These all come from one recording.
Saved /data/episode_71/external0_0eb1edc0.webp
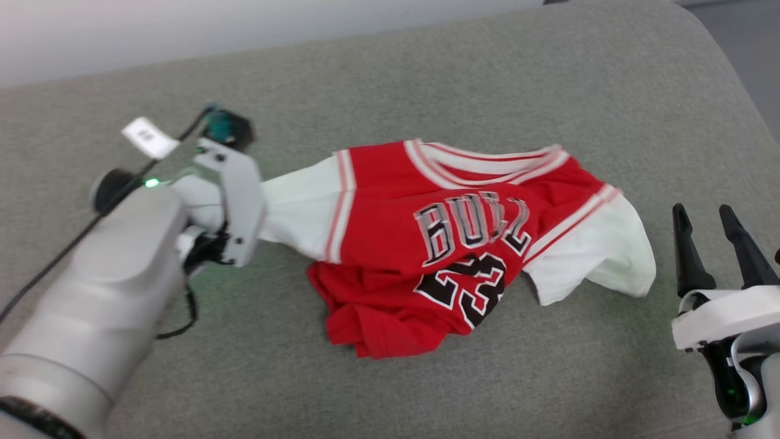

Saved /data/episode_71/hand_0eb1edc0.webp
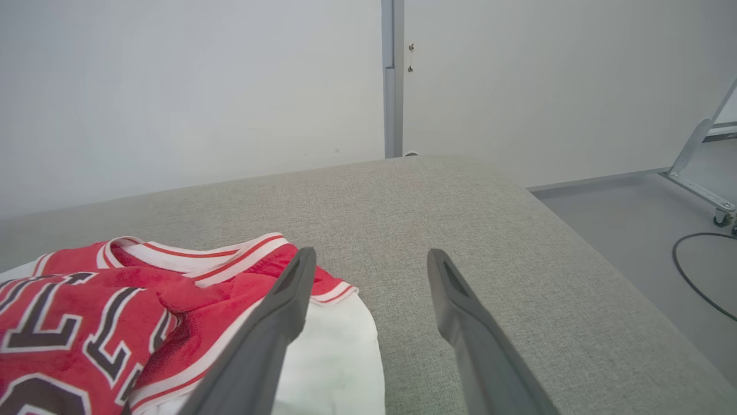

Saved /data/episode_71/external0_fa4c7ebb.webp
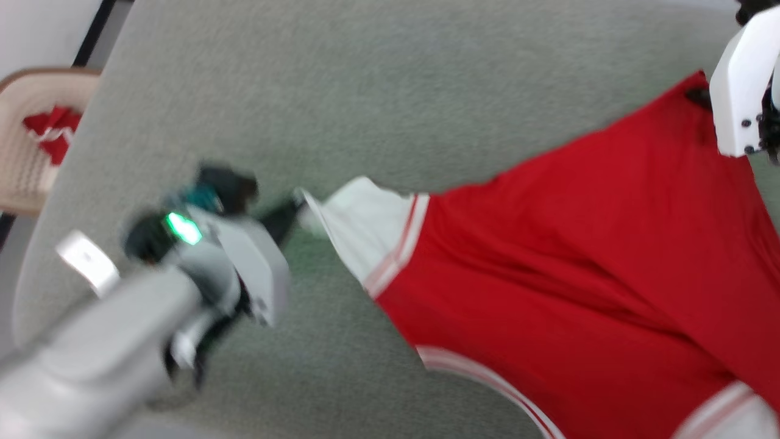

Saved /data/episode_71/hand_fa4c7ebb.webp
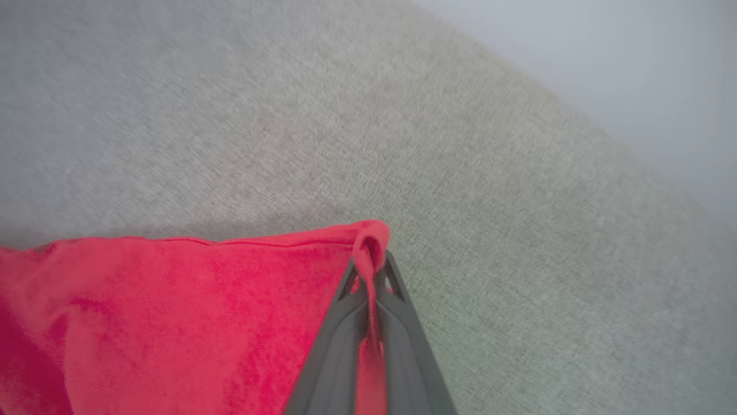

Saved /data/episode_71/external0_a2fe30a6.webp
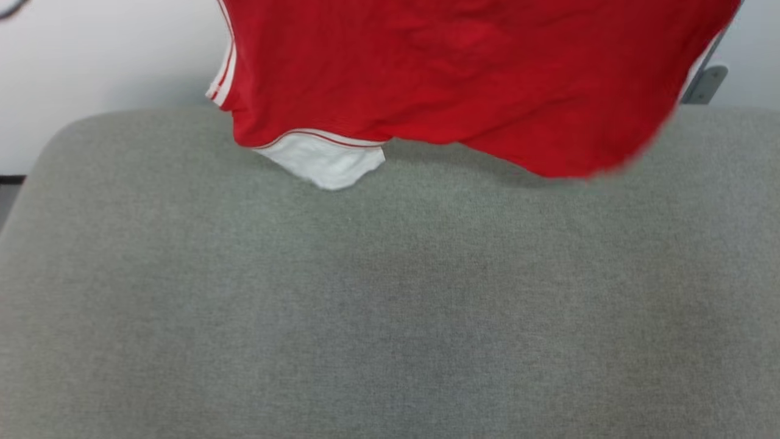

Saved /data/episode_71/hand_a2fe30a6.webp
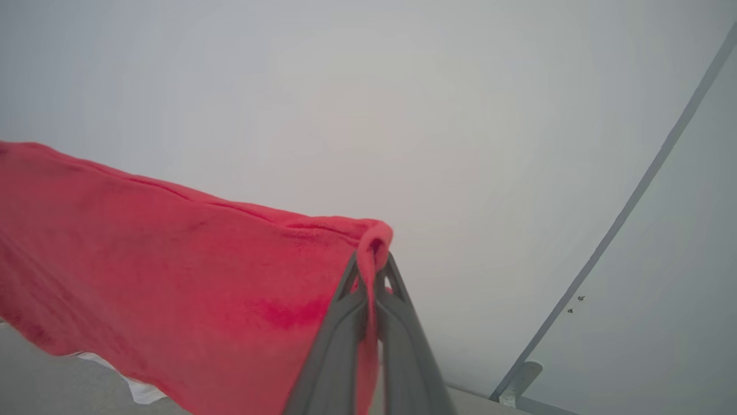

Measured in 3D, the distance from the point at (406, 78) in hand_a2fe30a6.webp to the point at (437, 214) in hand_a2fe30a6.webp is twenty centimetres.
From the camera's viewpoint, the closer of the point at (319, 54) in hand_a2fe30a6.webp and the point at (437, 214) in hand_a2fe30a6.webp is the point at (319, 54) in hand_a2fe30a6.webp.
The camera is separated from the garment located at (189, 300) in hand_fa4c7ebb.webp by fourteen centimetres.
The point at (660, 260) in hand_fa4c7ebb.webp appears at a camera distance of seventeen centimetres.
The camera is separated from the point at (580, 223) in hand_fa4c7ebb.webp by seventeen centimetres.
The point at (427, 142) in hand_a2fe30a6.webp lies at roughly thirty-eight centimetres from the camera.
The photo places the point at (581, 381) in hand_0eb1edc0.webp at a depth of seventeen centimetres.
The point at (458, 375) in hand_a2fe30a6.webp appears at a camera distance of sixty-three centimetres.
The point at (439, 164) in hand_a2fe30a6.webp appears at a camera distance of forty centimetres.
